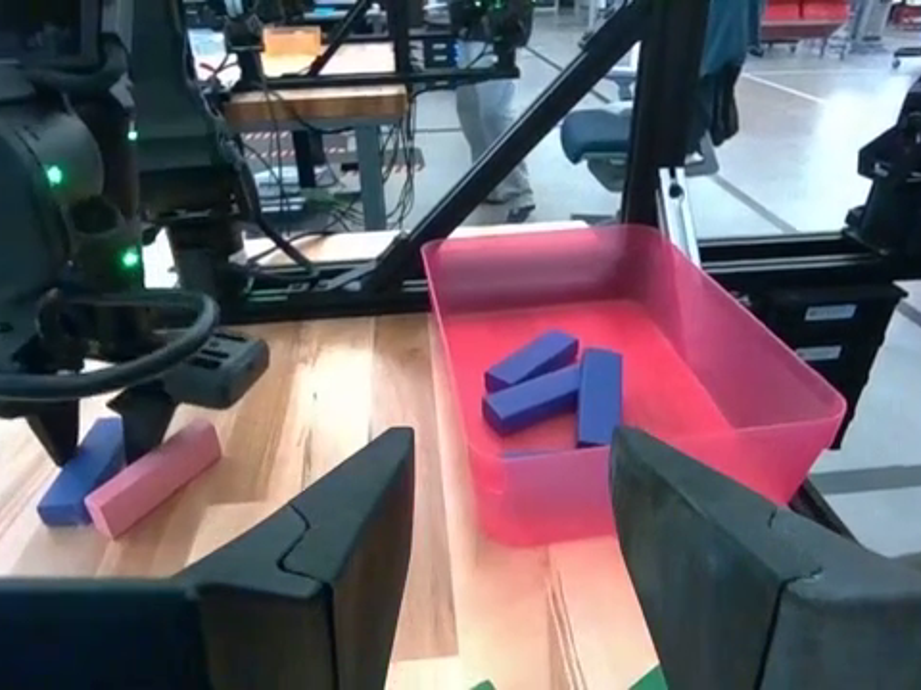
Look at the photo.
How far to the left or right of where the gripper is pointing is the blue block at [79, 478]? -> The sideways correction needed to align the end effector with the blue block at [79, 478] is 0.223 meters to the left.
Robot, how far forward along the gripper's axis is the blue block at [79, 478] from your fingertips? -> Moving straight along its axis, the tool tip reaches the level of the blue block at [79, 478] after 0.199 meters.
How far vertically does the blue block at [79, 478] sit from the gripper's forward line, in the gripper's own frame? -> The gripper's vertical error to the blue block at [79, 478], expressed in its own frame, is 0.128 meters down.
